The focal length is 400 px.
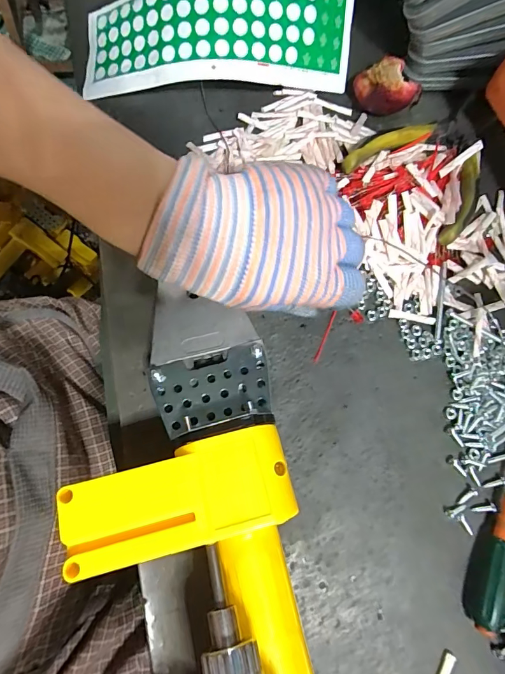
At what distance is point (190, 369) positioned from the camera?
237 mm

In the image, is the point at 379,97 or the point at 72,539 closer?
the point at 72,539

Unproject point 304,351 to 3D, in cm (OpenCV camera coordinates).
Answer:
(3.5, 0.9, 26.8)

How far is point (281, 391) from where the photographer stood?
26.1cm

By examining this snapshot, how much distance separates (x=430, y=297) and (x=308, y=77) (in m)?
0.192

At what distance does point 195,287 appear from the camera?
0.205 meters

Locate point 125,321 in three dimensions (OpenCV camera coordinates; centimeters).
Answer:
(-8.6, -1.1, 27.0)

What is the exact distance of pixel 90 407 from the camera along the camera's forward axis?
367 millimetres

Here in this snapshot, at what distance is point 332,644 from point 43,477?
0.698 ft

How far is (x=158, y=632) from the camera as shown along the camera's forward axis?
0.227 m

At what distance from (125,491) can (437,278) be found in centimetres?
23.8

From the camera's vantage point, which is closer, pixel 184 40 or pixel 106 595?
pixel 184 40

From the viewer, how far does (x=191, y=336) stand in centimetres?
24.2

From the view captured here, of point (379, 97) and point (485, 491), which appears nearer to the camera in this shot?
point (485, 491)

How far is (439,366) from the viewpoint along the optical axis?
0.267 m

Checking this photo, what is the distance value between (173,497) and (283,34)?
0.313 m

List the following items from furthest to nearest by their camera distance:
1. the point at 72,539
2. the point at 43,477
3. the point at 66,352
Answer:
the point at 66,352, the point at 43,477, the point at 72,539

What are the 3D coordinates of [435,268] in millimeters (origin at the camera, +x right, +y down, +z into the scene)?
(128, -48, 275)

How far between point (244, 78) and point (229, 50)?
0.063ft

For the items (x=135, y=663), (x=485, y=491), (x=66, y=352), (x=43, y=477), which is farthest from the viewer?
(x=66, y=352)

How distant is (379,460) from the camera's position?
254 mm

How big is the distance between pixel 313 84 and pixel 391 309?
188 mm

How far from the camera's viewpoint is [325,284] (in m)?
0.201
